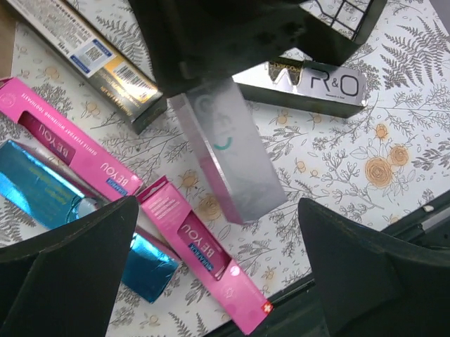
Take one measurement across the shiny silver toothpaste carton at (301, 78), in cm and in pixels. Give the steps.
Actual size ≈ 5.4 cm
Edge pixels: (296, 108), (305, 60)
Size in the image = √((305 − 296)² + (108 − 60)²) = 49 px
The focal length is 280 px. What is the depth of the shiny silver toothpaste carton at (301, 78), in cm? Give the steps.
Distance from the camera = focal length × actual size ÷ size in the image = 280 × 5.4 ÷ 49 = 30.9 cm
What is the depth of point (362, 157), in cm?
34.8
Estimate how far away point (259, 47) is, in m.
0.15
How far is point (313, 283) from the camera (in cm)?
30.6
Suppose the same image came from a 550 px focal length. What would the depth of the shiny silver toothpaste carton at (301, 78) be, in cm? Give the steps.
Distance from the camera = focal length × actual size ÷ size in the image = 550 × 5.4 ÷ 49 = 60.6 cm
